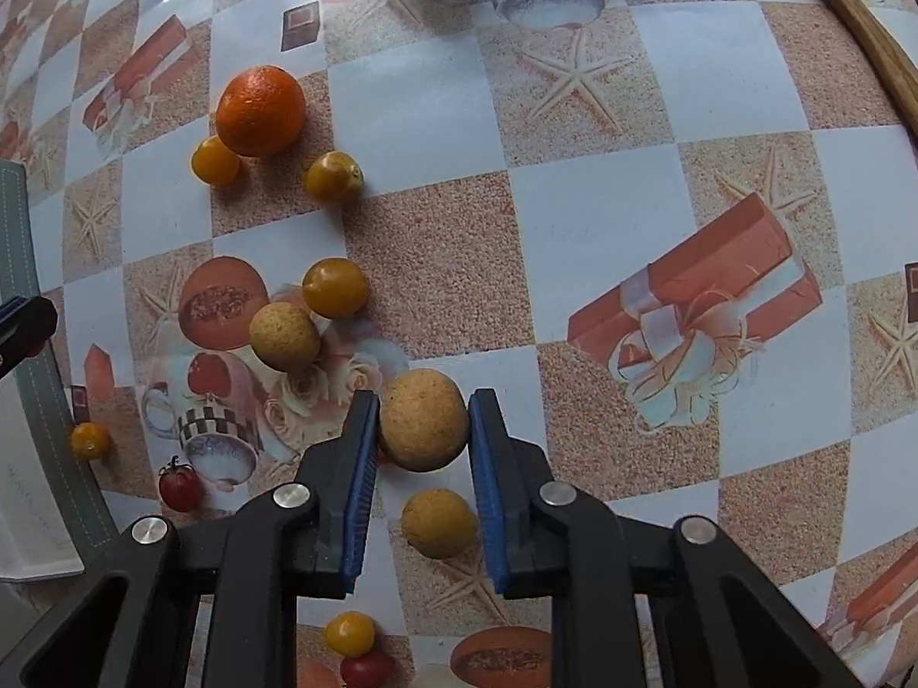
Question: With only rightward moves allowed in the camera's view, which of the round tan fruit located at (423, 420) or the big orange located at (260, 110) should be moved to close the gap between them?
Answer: the big orange

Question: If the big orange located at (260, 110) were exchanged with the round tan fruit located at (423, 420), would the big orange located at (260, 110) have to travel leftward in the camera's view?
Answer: no

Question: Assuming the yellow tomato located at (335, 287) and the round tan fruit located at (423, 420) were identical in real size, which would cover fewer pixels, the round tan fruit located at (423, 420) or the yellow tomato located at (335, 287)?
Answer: the yellow tomato

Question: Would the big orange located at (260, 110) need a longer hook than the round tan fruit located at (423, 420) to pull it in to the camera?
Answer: yes

